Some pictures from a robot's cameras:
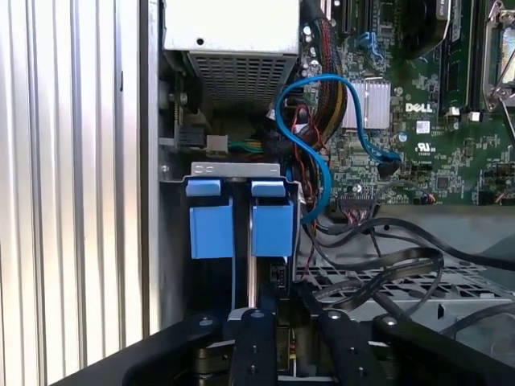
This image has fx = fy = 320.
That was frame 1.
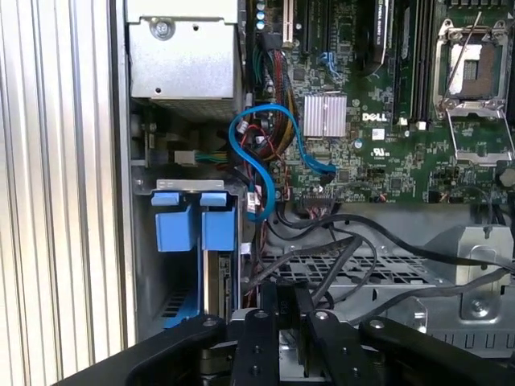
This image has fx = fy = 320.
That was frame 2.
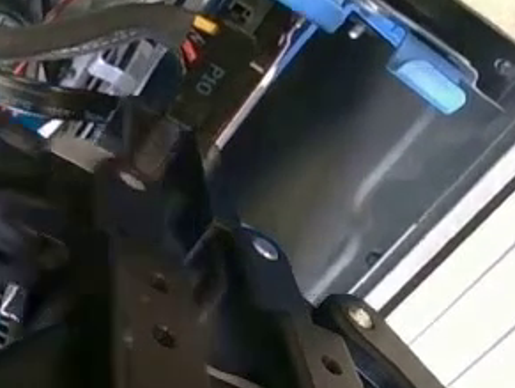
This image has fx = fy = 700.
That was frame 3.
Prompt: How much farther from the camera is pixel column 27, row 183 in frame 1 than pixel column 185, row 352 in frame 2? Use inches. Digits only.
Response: 7.8

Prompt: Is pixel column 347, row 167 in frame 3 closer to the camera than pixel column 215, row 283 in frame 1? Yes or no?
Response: yes

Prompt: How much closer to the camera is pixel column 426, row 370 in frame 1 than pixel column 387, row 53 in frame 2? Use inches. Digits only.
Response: 9.4

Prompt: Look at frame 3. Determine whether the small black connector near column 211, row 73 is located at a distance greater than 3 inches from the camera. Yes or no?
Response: yes

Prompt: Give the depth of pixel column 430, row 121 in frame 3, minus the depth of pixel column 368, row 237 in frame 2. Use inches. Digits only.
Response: -7.1

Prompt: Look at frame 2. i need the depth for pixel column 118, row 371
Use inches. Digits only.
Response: 3.3

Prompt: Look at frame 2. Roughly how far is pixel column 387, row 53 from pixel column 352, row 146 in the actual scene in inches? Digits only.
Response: 4.0

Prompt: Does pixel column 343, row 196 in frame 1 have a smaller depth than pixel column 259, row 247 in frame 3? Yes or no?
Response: no

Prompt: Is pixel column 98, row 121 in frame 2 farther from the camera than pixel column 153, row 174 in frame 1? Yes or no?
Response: yes

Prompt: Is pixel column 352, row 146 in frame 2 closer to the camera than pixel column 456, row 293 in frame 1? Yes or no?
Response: no

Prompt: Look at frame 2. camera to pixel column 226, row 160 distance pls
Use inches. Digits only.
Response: 11.2

